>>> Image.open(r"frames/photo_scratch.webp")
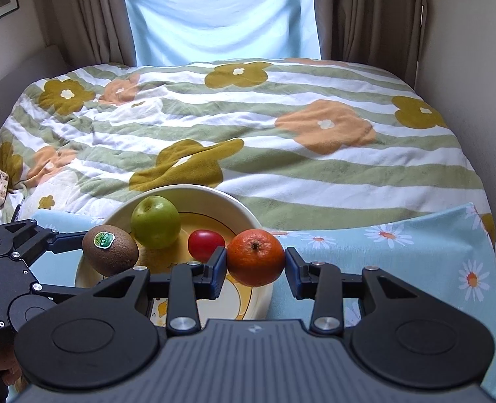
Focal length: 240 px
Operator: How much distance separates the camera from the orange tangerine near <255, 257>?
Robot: Close to 128mm.
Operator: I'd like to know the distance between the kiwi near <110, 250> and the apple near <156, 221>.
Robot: 53mm
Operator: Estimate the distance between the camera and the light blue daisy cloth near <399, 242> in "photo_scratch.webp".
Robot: 234mm.
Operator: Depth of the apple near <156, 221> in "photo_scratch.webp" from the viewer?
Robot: The camera is 219mm from the apple near <156, 221> in "photo_scratch.webp".
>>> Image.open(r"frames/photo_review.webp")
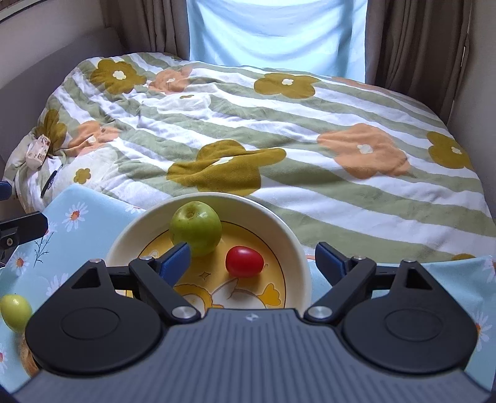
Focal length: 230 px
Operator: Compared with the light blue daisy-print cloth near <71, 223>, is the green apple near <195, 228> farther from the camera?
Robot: no
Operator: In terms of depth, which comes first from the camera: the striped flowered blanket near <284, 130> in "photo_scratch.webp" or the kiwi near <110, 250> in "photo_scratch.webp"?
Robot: It's the kiwi.
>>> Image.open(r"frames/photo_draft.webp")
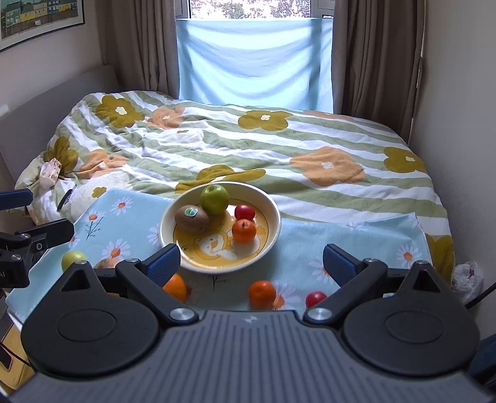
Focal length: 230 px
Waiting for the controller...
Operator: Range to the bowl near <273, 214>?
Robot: The camera is 388mm from the bowl near <273, 214>.
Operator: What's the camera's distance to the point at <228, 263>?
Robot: About 344mm.
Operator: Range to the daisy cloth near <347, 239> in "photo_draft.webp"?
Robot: Approximately 373mm.
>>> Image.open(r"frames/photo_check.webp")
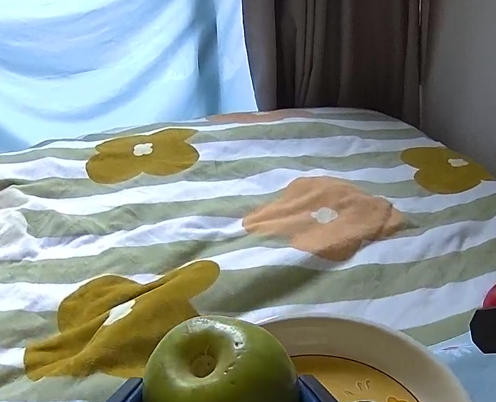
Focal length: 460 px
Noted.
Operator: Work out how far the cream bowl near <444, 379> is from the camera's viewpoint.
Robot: Approximately 266mm.
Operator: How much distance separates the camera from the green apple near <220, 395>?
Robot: Roughly 114mm.
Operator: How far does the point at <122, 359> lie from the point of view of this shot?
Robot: Somewhere near 538mm.
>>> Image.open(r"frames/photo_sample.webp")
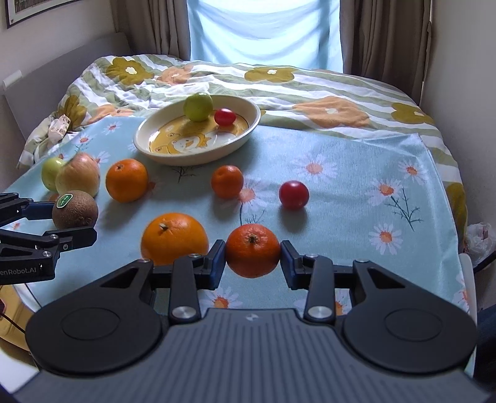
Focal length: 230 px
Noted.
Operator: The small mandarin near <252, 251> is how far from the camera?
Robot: 124mm.
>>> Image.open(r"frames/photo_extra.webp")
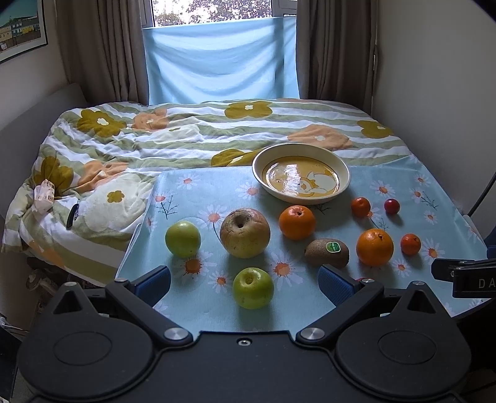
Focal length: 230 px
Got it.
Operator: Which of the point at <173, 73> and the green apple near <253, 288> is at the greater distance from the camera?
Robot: the point at <173, 73>
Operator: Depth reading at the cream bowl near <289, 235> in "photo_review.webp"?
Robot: About 208mm from the camera.
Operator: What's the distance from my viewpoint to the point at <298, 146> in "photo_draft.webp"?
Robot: It's about 967mm away.
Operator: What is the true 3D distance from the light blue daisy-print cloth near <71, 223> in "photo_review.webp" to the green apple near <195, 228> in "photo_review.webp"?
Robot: The distance is about 232mm.
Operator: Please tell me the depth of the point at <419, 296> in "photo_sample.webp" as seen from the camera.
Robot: Roughly 53mm.
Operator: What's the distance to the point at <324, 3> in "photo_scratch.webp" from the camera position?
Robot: About 858mm from the camera.
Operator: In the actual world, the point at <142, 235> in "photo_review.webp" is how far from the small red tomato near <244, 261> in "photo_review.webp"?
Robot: The distance is about 117mm.
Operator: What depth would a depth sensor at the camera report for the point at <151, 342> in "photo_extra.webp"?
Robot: Close to 55mm.
